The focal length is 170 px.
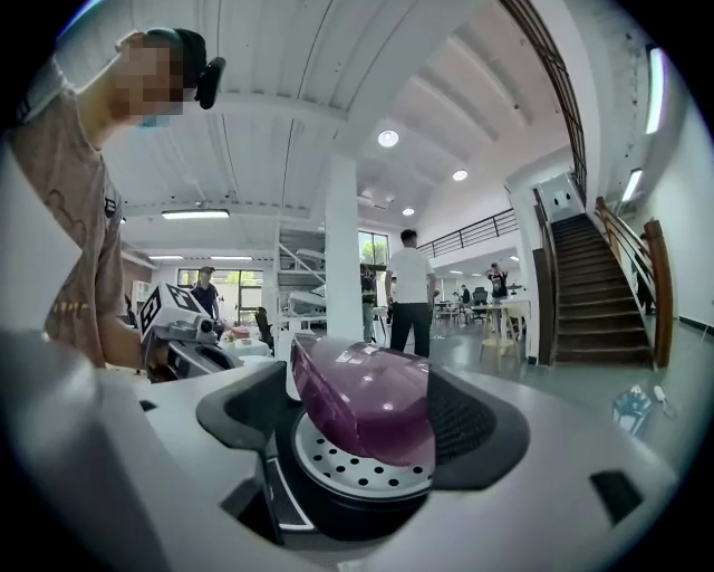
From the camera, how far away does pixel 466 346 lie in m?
2.65

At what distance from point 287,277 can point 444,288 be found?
7.56 m

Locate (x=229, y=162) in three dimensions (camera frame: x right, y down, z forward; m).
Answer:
(-1.622, -1.534, 1.566)

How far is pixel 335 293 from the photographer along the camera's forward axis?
54.26 inches

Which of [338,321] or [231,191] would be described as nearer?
[338,321]

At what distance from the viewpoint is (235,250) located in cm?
424.1

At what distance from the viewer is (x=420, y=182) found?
6581 millimetres

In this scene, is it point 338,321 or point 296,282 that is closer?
point 338,321

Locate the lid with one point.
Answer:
(368, 408)

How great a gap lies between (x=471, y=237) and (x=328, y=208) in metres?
6.40

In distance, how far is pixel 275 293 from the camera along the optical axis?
4.457ft

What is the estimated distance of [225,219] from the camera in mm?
2869

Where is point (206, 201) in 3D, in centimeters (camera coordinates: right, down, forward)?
(-253.0, -137.5, 212.6)

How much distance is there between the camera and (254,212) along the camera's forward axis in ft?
8.63

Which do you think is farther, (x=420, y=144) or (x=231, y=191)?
(x=420, y=144)

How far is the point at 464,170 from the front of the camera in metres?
4.64

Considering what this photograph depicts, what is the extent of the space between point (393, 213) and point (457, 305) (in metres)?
5.25

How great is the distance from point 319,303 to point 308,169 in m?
1.81
